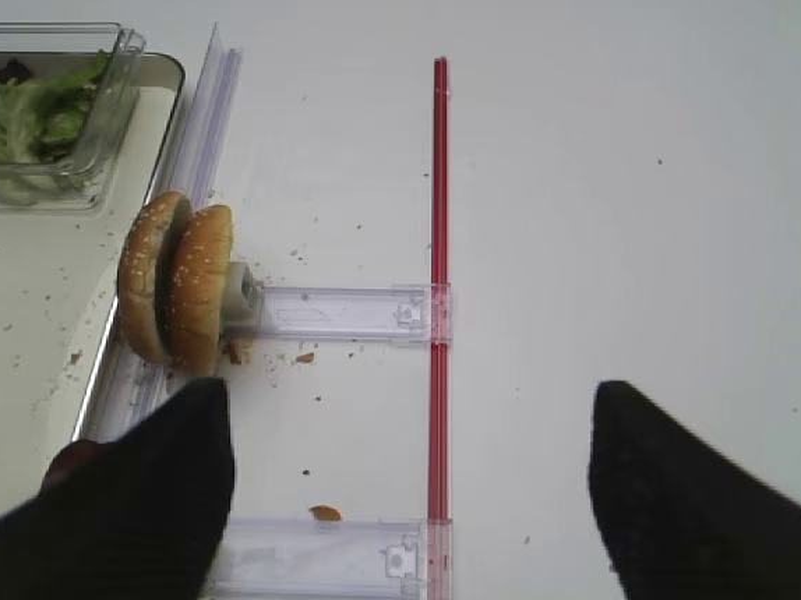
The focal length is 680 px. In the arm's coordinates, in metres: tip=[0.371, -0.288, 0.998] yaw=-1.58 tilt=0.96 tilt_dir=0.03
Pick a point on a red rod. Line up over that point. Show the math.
Red rod: at (438, 470)
Where the gripper would land: below the picture
Offset right in the picture ~ 0.003 m
Offset up in the picture ~ 0.061 m
Picture right, in the arm's axes = (cos(yaw), sin(yaw)) = (cos(-1.58), sin(-1.58)) = (-0.009, -1.000)
Picture up, in the arm's axes = (-sin(yaw), cos(yaw)) = (1.000, -0.009)
Move = offset right * picture right + offset up * picture up = 0.003 * (-0.009, -1.000) + 0.061 * (1.000, -0.009) = (0.061, -0.004) m
Target = tip + move = (0.371, -0.288) + (0.061, -0.004) = (0.432, -0.292) m
Length of the move = sqrt(0.061**2 + (-0.004)**2) = 0.061 m
Lined up before moving (within 0.02 m)? 0.061 >= 0.02, so no
